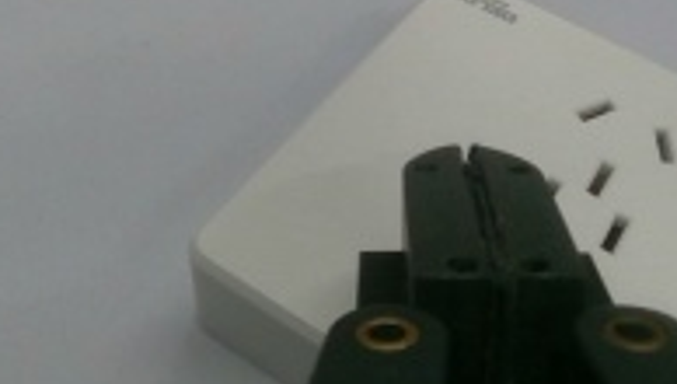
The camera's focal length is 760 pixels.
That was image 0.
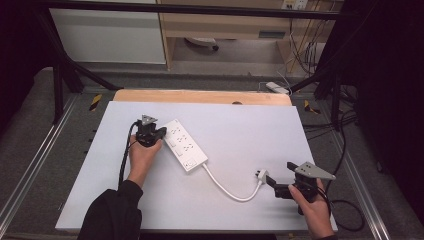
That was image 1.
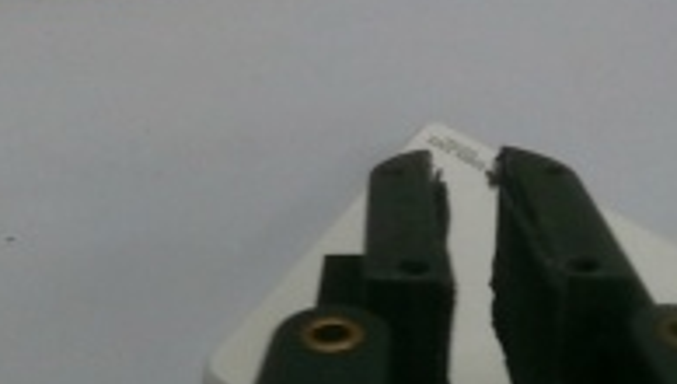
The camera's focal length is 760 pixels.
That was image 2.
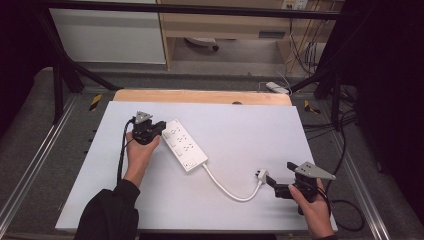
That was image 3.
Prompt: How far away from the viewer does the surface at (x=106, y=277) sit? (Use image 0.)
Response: ~14.1 cm

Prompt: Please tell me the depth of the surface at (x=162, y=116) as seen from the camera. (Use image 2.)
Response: ~21.2 cm

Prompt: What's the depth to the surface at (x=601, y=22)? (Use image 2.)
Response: ~26.4 cm

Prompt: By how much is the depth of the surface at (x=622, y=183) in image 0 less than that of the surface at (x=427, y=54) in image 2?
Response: 11.5 cm

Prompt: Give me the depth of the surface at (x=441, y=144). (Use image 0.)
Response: ~13.1 cm

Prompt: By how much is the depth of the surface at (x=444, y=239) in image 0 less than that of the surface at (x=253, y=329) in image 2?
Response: 5.8 cm

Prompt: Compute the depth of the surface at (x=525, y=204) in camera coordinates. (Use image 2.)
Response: ~9.4 cm

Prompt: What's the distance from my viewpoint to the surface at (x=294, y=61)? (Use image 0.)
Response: ~17.4 cm

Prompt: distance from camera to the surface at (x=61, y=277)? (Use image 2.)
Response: ~17.6 cm

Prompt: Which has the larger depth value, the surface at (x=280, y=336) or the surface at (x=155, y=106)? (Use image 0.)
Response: the surface at (x=155, y=106)

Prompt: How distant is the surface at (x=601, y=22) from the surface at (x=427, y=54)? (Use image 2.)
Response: ~7.1 cm

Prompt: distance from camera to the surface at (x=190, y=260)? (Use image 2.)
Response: ~18.2 cm

